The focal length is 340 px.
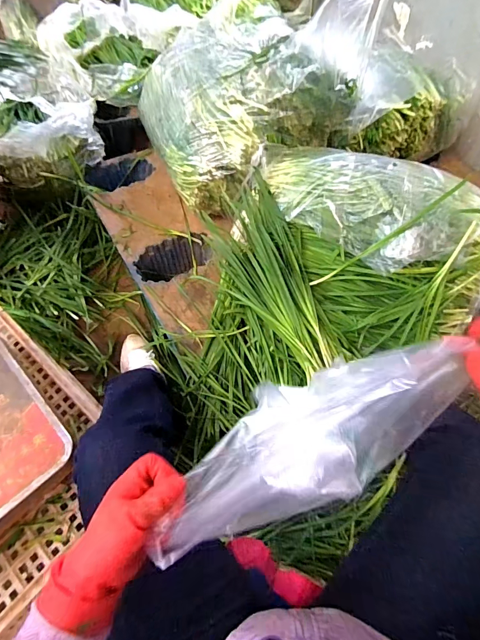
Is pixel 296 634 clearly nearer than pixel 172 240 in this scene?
Yes

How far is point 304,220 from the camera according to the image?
0.735m

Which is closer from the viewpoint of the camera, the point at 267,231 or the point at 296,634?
the point at 296,634

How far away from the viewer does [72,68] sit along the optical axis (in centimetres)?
119.1

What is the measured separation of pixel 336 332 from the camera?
2.413 ft

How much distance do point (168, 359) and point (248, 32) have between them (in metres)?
0.865

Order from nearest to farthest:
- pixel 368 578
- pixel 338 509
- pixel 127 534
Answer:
pixel 127 534 < pixel 368 578 < pixel 338 509

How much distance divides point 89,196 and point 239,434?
948 millimetres

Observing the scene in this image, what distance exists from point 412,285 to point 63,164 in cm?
104.1

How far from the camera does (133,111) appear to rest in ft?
4.003

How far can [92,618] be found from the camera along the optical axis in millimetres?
294

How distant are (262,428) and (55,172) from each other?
1.057 metres

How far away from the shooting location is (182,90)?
908 millimetres

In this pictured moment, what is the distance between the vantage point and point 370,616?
0.438 m

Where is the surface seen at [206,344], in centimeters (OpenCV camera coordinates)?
(-7.4, 5.6, 76.9)

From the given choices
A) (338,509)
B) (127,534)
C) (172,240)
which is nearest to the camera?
(127,534)

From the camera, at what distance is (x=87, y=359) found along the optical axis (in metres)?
0.921

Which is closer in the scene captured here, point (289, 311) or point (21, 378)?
point (21, 378)

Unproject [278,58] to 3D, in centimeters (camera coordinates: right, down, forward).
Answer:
(8.8, -59.1, 77.2)

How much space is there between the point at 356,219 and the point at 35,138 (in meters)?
0.860

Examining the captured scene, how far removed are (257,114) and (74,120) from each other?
1.778 ft

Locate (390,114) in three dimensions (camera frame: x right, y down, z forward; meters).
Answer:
(0.395, -0.540, 0.891)

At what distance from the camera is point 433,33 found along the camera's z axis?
3.518 ft
